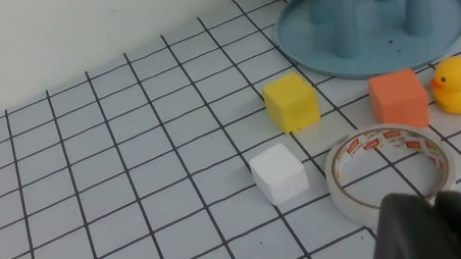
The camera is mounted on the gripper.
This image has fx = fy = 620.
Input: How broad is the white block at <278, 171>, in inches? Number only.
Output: 1.4
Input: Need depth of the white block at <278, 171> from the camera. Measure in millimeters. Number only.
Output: 475
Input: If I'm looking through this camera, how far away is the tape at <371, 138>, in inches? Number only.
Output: 19.7
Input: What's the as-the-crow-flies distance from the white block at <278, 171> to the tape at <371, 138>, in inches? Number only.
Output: 3.3
